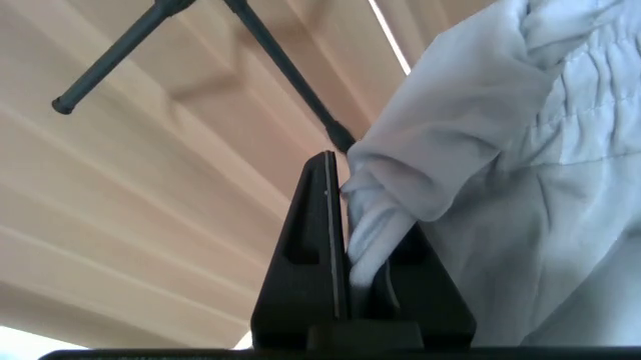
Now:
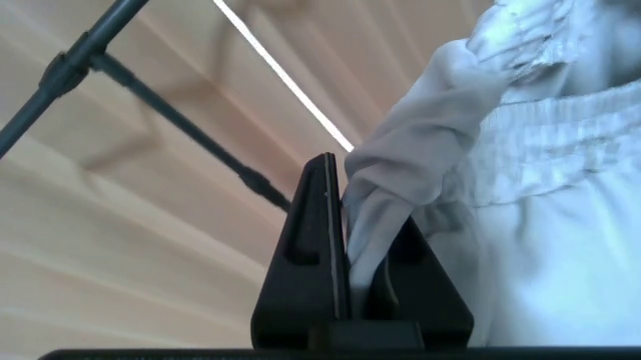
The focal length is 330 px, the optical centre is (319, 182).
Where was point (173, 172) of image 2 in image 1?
[252, 115]
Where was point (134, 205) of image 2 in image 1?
[210, 142]
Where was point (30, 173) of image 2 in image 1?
[123, 95]
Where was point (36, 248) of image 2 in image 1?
[119, 168]
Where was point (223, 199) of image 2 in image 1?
[294, 151]
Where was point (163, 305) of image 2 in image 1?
[219, 243]
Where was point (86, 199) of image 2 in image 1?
[168, 129]
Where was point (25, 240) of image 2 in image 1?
[111, 159]
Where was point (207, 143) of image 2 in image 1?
[303, 88]
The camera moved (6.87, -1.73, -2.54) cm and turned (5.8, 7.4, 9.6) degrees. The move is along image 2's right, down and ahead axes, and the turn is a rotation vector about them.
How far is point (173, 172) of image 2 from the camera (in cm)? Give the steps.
In image 1: (252, 115)
Lens distortion: small
With the camera's turn undone = (252, 115) rotated by (-5.8, -7.4, -9.6) degrees = (200, 163)
Shift in x = 200 − 173 = 27 px
Pixels from centre = 200 − 319 = -119 px
Depth = (focal length × move right − pixels from centre × move ahead) / shift = (330 × 6.87 − (-119) × (-2.54)) / 27 = (2267.1 − 302.26) / 27 = 1964.84 / 27 = 72.8 cm
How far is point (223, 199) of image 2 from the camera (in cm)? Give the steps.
In image 1: (294, 151)
Lens distortion: small
With the camera's turn undone = (294, 151) rotated by (-5.8, -7.4, -9.6) degrees = (249, 192)
Shift in x = 249 − 223 = 26 px
Pixels from centre = 249 − 319 = -70 px
Depth = (focal length × move right − pixels from centre × move ahead) / shift = (330 × 6.87 − (-70) × (-2.54)) / 26 = (2267.1 − 177.8) / 26 = 2089.3 / 26 = 80.4 cm
